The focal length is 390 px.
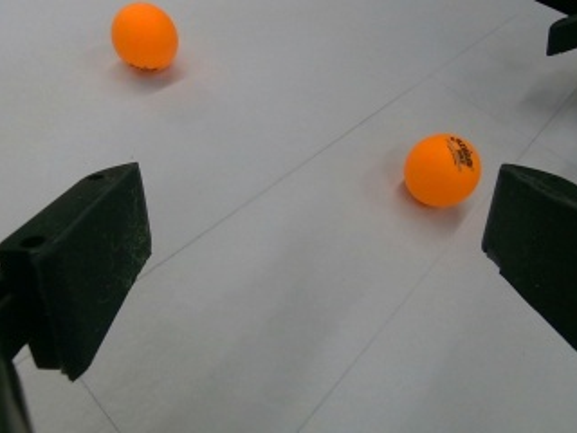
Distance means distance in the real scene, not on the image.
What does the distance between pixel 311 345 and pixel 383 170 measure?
0.392ft

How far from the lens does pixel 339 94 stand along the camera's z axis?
0.278m

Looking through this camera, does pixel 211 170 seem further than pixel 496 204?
Yes

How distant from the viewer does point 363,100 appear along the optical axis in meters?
0.279

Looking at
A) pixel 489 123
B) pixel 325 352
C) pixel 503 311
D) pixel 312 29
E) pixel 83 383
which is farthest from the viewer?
pixel 312 29

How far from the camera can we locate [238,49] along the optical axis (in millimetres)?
291

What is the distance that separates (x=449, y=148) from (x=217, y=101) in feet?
0.472

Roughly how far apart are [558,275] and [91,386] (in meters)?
0.152

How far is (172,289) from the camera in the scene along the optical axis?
171 millimetres

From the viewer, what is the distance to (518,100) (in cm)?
31.4

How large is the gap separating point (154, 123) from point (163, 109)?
0.014 meters

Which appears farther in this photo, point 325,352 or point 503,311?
point 503,311

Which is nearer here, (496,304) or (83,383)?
(83,383)

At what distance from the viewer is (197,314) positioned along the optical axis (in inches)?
6.55

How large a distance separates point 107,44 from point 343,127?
17.4 cm

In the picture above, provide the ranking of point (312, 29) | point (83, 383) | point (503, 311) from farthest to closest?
point (312, 29), point (503, 311), point (83, 383)

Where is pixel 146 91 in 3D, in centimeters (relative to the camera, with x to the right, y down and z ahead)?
(-8.9, -7.9, 24.6)

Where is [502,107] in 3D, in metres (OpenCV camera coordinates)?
(0.168, -0.086, 0.304)

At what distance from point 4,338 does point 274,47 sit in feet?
0.937

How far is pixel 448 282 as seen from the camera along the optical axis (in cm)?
19.7

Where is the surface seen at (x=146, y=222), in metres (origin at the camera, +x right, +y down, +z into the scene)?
(-0.034, 0.002, 0.094)

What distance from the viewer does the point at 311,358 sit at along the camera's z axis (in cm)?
16.3

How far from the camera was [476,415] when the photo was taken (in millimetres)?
160
